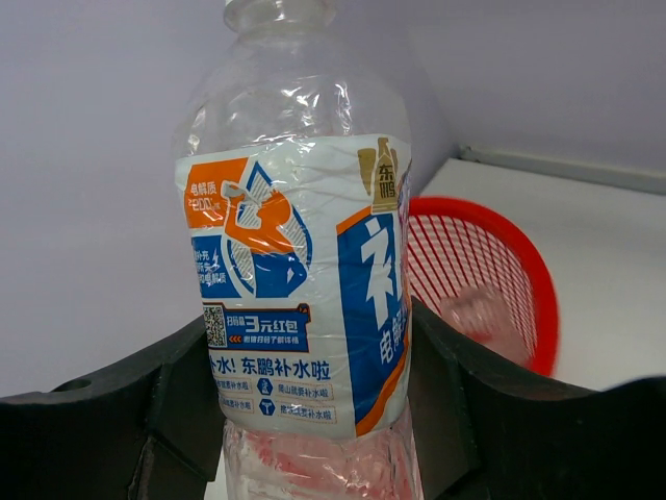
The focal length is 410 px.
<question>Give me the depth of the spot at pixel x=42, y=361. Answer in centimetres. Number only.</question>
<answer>45.5</answer>
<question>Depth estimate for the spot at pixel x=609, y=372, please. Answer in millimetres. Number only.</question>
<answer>399</answer>
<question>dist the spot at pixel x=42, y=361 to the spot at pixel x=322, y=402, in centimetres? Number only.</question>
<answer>49.1</answer>
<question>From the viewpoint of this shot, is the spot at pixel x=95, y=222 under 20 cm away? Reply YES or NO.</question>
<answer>NO</answer>
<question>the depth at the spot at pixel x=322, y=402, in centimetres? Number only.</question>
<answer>9.7</answer>
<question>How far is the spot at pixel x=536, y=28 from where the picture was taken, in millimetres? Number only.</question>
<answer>468</answer>
